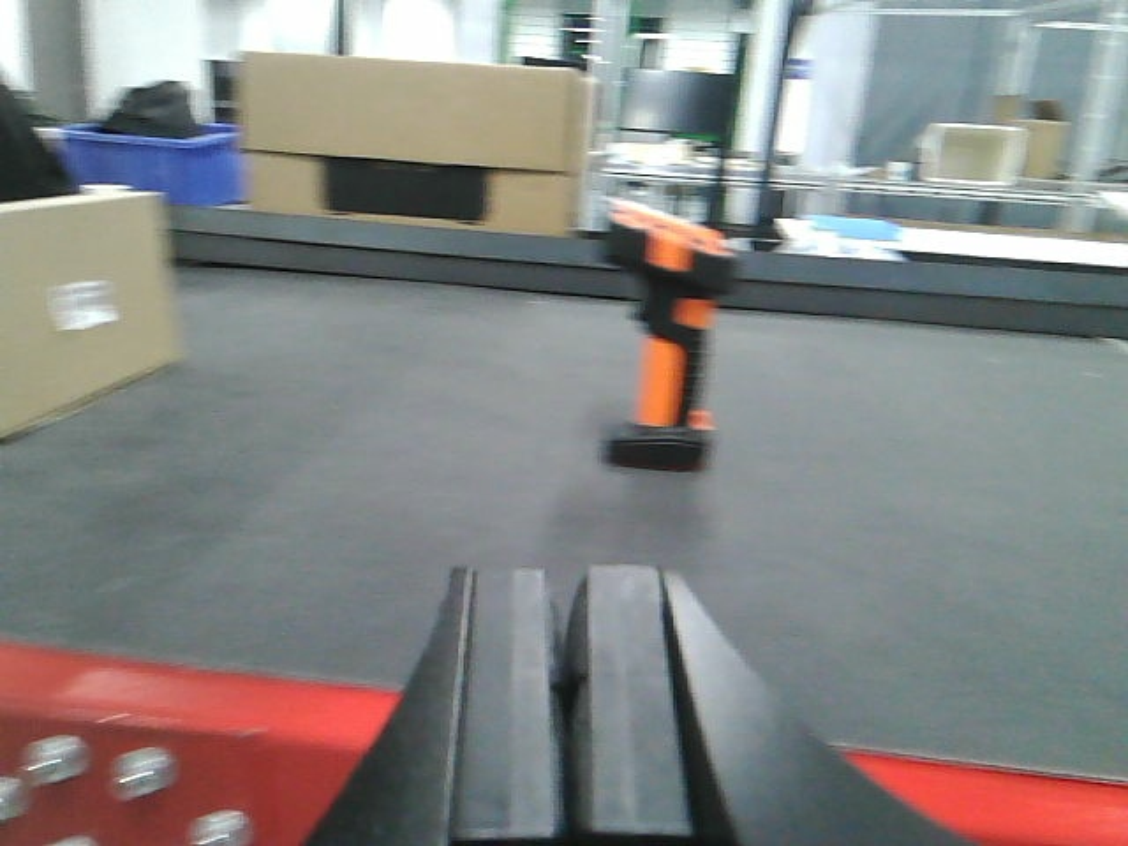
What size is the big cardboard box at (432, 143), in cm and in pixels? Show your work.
Physical span ≈ 48.6 cm
Endpoints: (244, 132), (586, 153)
Span in pixels = sqrt((586 - 244)^2 + (153 - 132)^2) = 343 px
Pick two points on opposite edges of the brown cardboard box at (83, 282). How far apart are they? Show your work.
Physical span ≈ 15.4 cm
Endpoints: (77, 195), (91, 398)
Span in pixels = sqrt((91 - 77)^2 + (398 - 195)^2) = 203 px
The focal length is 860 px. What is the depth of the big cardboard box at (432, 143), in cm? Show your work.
Depth = focal length * physical span / span in pixels = 860 * 48.6 / 343 = 121.9 cm
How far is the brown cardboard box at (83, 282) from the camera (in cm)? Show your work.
Depth = focal length * physical span / span in pixels = 860 * 15.4 / 203 = 65.2 cm
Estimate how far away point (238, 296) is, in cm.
105.5
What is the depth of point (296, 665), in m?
0.385
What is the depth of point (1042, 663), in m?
0.417
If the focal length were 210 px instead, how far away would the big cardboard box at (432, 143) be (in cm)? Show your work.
Depth = focal length * physical span / span in pixels = 210 * 48.6 / 343 = 29.8 cm
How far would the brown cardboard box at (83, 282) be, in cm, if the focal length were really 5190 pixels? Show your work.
Depth = focal length * physical span / span in pixels = 5190 * 15.4 / 203 = 393.7 cm
